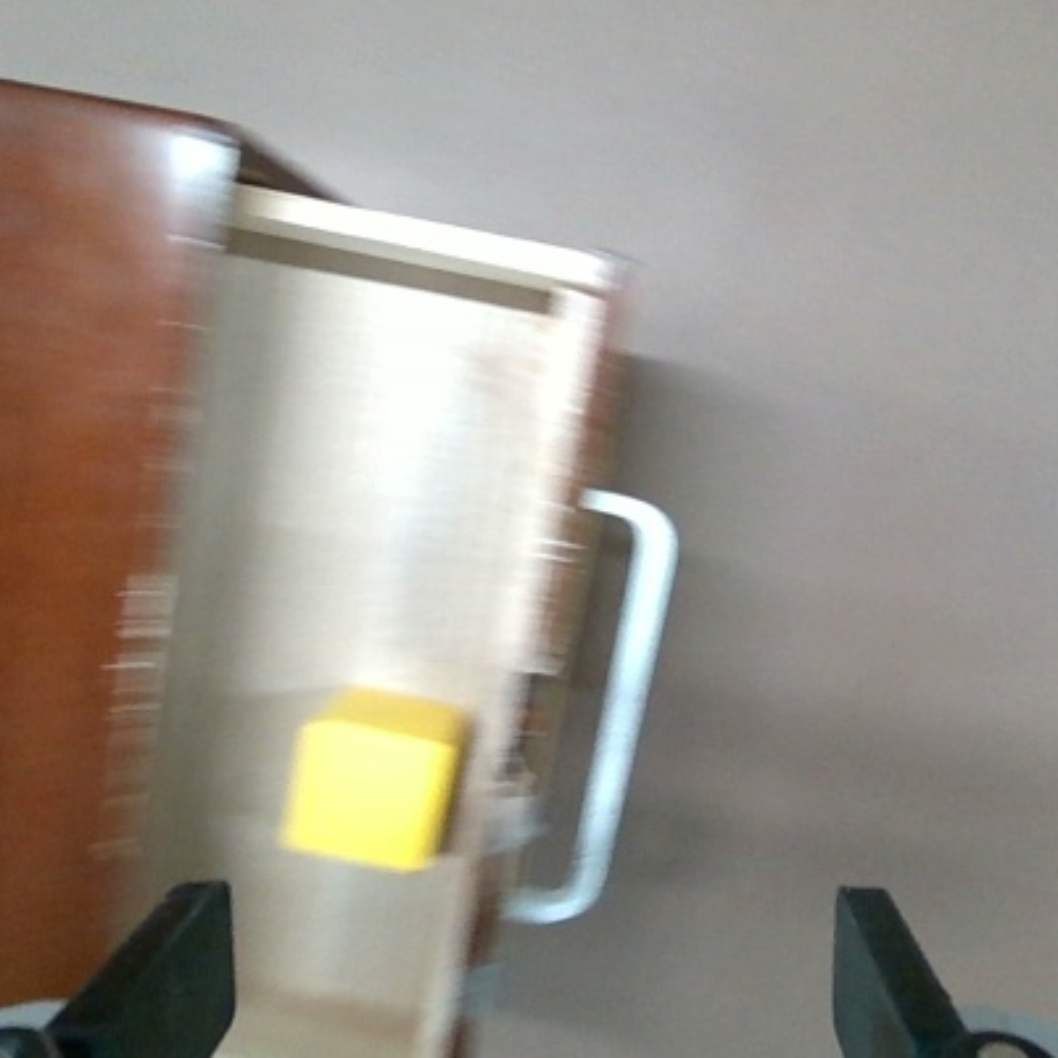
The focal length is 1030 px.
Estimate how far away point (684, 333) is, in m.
0.508
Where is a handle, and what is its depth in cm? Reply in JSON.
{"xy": [589, 835], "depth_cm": 53.5}
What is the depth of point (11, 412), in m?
0.309
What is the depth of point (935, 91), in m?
0.489
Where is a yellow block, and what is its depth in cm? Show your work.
Location: (373, 777)
Edges: (357, 862), (390, 691)
Size in the image = √((390 − 357)² + (862 − 691)²) = 174 px
Physical size ≈ 6.3 cm
Distance from the camera = focal length × physical size ÷ size in the image = 1030 × 6.3 ÷ 174 = 37.3 cm
